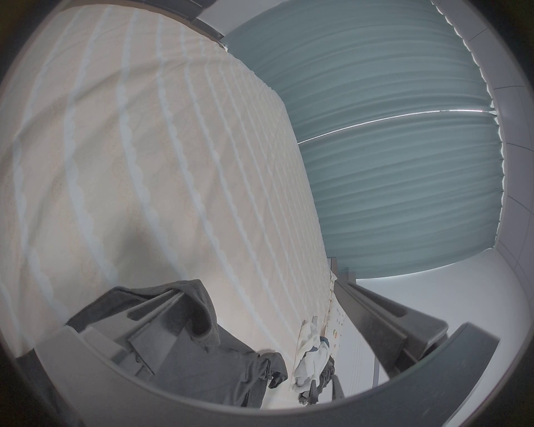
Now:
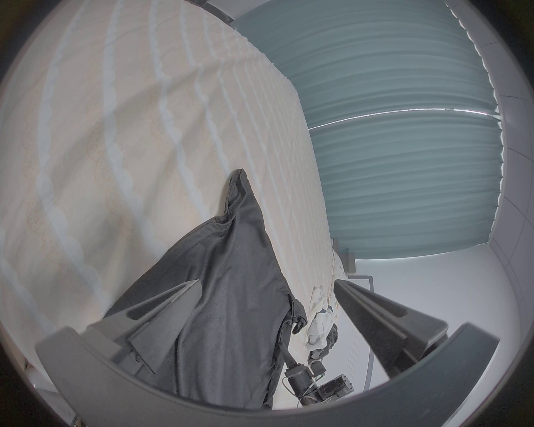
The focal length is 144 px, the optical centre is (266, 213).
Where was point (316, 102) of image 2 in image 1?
[307, 114]
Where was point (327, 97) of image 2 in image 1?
[318, 108]
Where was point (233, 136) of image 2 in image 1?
[159, 141]
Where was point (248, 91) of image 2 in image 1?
[202, 91]
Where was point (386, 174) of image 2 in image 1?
[385, 187]
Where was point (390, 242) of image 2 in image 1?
[392, 258]
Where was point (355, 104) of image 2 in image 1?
[348, 114]
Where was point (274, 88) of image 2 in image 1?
[250, 93]
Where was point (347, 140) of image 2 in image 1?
[341, 152]
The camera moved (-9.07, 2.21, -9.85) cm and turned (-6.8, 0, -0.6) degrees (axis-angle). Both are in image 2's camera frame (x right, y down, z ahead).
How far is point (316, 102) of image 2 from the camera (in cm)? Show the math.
Same point in image 1: (307, 114)
Lens distortion: too large to triangulate
Depth ~ 111.4 cm
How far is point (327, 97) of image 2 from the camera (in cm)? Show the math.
Same point in image 1: (318, 108)
Lens distortion: too large to triangulate
Depth ~ 104.9 cm
